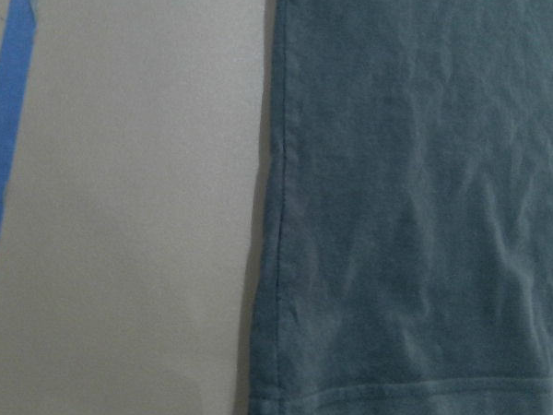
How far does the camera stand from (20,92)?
149 millimetres

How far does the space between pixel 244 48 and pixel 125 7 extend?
49mm

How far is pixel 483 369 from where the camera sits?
200mm

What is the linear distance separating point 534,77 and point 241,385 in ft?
0.75

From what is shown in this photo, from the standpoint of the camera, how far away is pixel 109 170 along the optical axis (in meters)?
0.16

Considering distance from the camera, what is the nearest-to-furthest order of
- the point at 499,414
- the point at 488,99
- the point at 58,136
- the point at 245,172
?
the point at 58,136, the point at 245,172, the point at 499,414, the point at 488,99

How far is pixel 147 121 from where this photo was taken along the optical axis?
16.4 centimetres

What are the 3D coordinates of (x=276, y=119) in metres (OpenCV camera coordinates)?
(0.000, -0.038, 0.184)

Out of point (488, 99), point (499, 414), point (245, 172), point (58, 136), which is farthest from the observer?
point (488, 99)

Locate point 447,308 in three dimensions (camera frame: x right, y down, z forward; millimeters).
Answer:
(79, 47, 199)

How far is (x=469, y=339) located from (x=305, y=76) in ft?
0.47

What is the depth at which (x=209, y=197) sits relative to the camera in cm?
16.8

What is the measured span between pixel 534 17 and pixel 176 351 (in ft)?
0.88

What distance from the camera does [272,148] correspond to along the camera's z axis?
181 mm

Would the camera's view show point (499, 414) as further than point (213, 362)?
Yes

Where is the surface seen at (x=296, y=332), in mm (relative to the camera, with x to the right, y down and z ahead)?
(8, 50, 170)

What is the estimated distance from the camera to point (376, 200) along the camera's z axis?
194 mm

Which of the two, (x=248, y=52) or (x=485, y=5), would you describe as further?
(x=485, y=5)

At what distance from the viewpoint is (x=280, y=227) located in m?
0.18

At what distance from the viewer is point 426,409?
0.19 meters

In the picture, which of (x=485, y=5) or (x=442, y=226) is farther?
(x=485, y=5)

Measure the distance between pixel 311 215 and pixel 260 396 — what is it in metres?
0.07

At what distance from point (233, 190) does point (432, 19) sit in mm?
143
